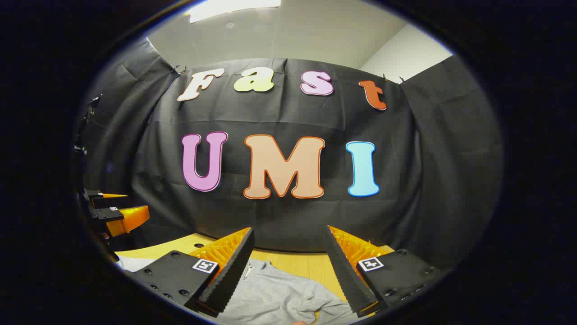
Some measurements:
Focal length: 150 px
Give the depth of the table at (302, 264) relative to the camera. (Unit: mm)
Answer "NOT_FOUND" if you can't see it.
485

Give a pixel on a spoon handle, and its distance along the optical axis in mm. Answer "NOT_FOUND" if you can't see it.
NOT_FOUND

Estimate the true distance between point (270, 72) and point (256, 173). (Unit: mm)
706

